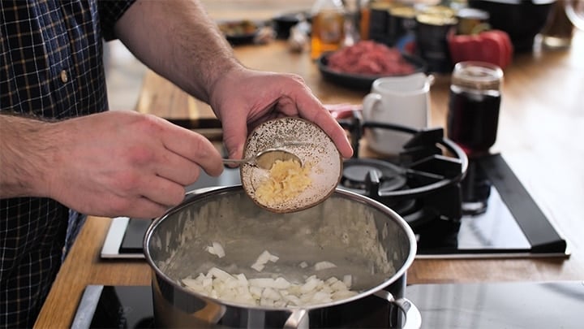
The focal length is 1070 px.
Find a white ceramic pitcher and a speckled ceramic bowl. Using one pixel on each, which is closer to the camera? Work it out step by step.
White ceramic pitcher: pixel (397, 110), depth ≈ 146.3 cm
Speckled ceramic bowl: pixel (307, 154), depth ≈ 110.6 cm
Depths: 110.6 < 146.3
Answer: speckled ceramic bowl
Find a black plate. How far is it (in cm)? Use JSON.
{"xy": [362, 78], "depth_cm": 170.4}
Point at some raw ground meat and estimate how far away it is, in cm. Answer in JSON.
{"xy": [369, 60], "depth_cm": 175.7}
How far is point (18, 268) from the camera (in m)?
1.219
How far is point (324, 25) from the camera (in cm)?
193.1
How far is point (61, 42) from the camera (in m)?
1.239
